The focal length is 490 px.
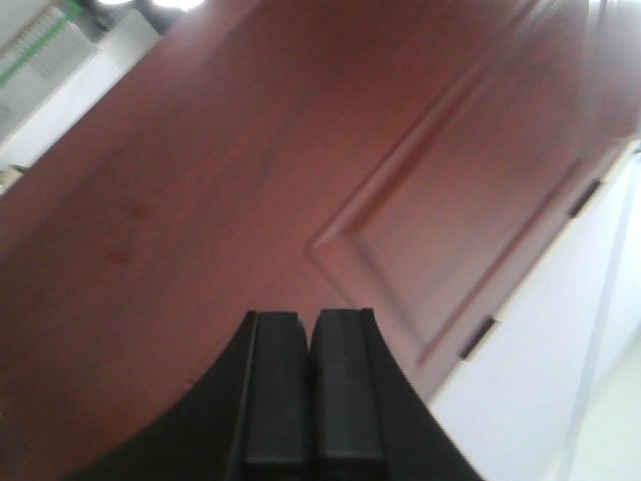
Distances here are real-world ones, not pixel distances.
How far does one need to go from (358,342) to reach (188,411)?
36 millimetres

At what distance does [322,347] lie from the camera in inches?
3.87

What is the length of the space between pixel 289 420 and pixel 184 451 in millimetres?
19

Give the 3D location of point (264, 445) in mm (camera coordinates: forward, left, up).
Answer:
(76, 7, -35)

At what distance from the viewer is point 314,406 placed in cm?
8.4

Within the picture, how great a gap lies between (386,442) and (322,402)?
0.044 feet

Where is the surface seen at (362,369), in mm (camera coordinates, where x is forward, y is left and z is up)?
(93, -10, -28)

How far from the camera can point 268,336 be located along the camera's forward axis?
0.342 ft

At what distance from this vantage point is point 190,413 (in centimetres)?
7.8

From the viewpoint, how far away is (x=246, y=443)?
0.250 ft

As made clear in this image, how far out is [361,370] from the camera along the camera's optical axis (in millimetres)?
92

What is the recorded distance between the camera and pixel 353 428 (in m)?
0.078

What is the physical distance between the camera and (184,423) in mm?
75

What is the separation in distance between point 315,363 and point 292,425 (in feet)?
0.052

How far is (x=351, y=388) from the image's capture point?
87 millimetres

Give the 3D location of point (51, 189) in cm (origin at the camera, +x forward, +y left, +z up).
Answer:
(22.8, 11.8, 1.4)
